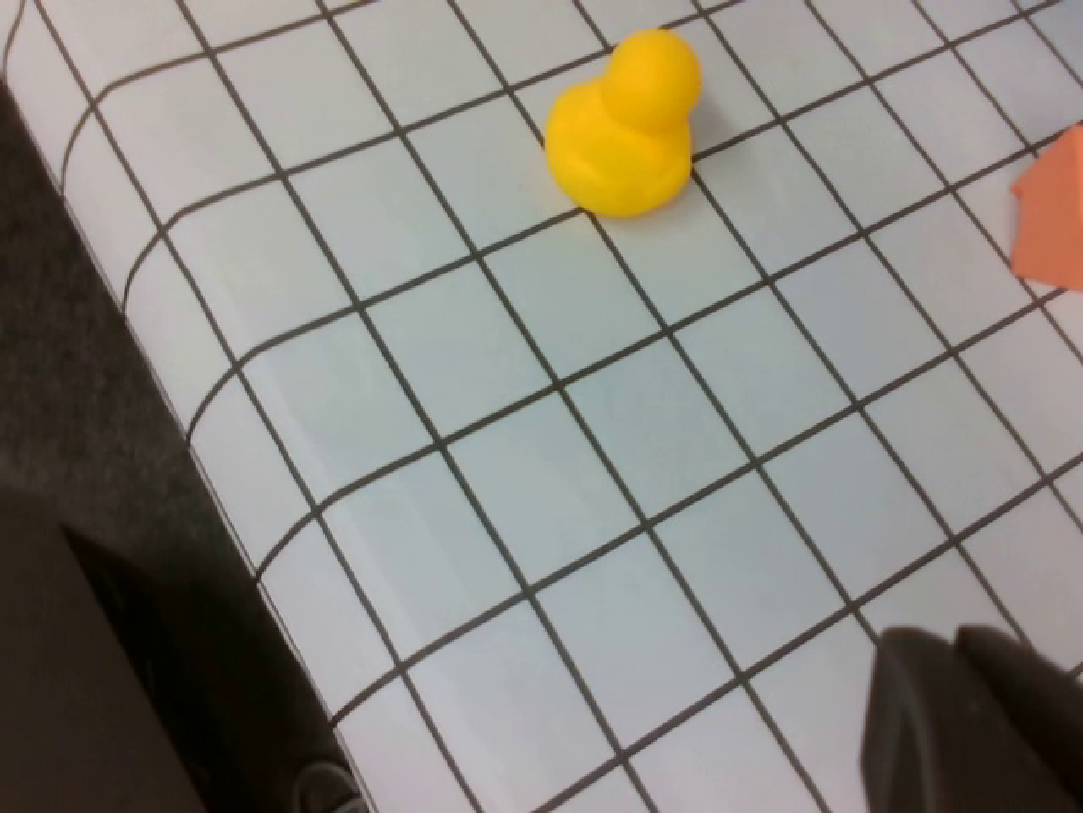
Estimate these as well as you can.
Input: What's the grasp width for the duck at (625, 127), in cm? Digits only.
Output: 4.5
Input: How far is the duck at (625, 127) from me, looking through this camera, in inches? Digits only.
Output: 12.0
